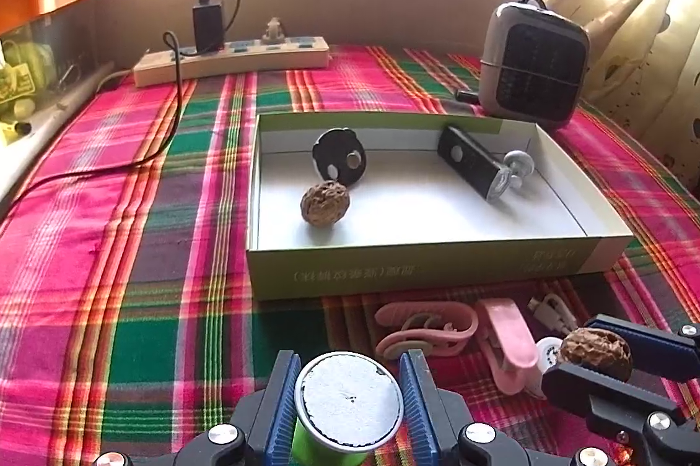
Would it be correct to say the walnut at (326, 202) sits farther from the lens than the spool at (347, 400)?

yes

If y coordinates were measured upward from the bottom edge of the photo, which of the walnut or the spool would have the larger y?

the walnut

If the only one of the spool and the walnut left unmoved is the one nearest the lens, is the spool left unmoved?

yes

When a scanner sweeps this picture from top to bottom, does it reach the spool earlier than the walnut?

no

